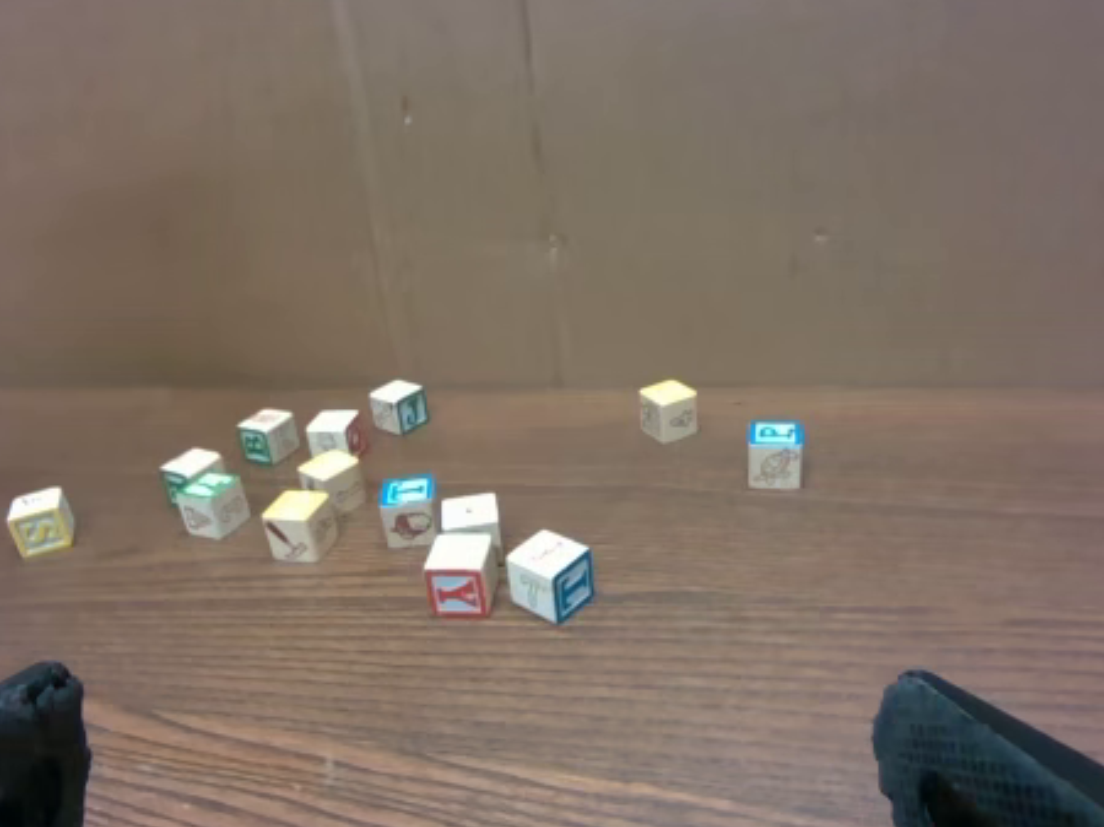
<question>Look at the green-faced cube located at (268, 433). Is the Y-printed cube located at (550, 558) closer to the camera than that, or farther?</question>
<answer>closer</answer>
<question>in this photo, which way does the green-faced cube located at (268, 433) have to slide to end up at the Y-printed cube located at (550, 558): right or left?</question>
<answer>right</answer>
<question>Is the Y-printed cube located at (550, 558) too wide for a parallel gripper with a 7.6 centimetres stroke? (yes/no)</question>
<answer>No</answer>
<question>Down or up in the picture: which way must the green-faced cube located at (268, 433) go to end up at the Y-printed cube located at (550, 558)?</question>
<answer>down</answer>
<question>Given that the whitish cube located at (40, 519) won't move, must the green-faced cube located at (268, 433) go left or right to reach it?</question>
<answer>left</answer>
